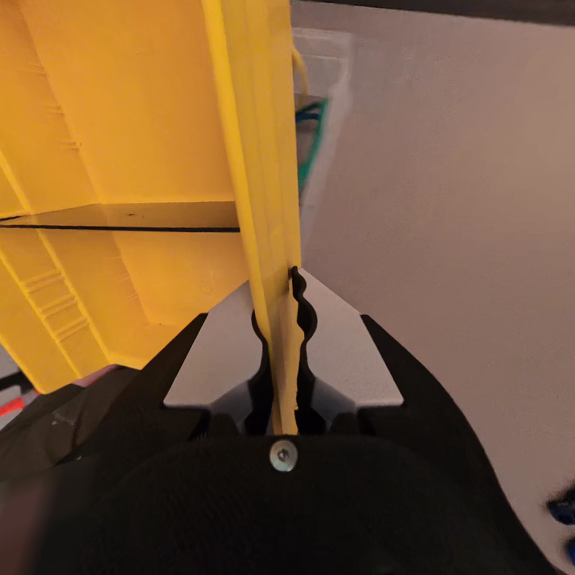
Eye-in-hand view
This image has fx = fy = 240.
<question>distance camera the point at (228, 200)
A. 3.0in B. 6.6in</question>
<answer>B. 6.6in</answer>
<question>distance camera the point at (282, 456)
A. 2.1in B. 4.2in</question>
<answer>A. 2.1in</answer>
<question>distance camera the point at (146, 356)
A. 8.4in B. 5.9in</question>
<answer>A. 8.4in</answer>
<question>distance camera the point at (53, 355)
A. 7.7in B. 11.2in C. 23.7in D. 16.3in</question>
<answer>A. 7.7in</answer>
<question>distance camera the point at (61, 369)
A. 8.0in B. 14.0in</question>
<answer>A. 8.0in</answer>
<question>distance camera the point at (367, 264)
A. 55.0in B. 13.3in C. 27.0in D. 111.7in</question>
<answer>B. 13.3in</answer>
